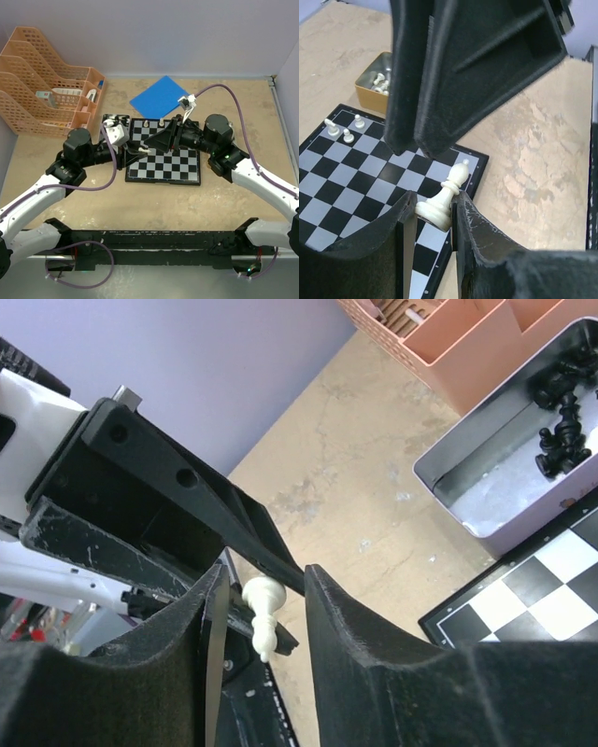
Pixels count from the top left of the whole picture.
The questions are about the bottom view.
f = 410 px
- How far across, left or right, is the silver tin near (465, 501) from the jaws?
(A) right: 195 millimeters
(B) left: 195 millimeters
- A
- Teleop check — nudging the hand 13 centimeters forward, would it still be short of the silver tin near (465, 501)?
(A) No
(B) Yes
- B
